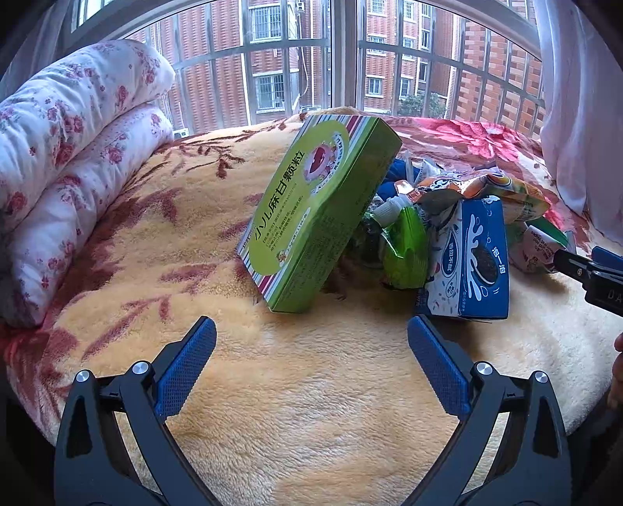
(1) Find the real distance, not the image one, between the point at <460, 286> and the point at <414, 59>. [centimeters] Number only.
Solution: 74.8
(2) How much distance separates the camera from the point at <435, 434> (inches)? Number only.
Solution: 3.7
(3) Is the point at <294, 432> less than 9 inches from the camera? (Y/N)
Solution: Y.
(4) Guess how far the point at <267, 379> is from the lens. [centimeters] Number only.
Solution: 12.6
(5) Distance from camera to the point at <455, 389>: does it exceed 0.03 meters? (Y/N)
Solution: Y.
